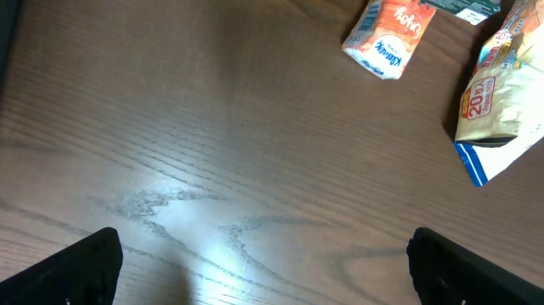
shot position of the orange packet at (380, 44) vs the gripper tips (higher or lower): higher
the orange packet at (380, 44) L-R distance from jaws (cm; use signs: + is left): -10
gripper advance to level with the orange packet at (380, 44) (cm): 18
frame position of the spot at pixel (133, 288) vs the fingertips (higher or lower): lower
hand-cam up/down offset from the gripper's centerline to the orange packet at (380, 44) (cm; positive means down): -3
